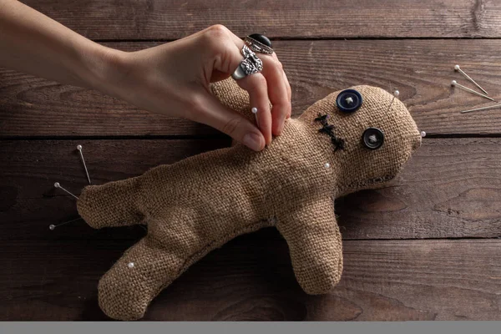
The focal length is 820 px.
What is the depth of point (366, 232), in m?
0.644
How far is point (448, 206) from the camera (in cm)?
65.0
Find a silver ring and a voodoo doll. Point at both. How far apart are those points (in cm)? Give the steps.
Silver ring: at (247, 64), depth ≈ 58.7 cm
Voodoo doll: at (252, 194), depth ≈ 60.4 cm
Difference in the image plane ≈ 9.3 cm
Depth difference = 60.4 - 58.7 = 1.7 cm
Total distance = √(difference in the image plane² + depth difference²) = √(9.3² + 1.7²) = 9.5 cm
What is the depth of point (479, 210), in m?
0.649
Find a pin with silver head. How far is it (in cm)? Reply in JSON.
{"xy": [469, 90], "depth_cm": 67.9}
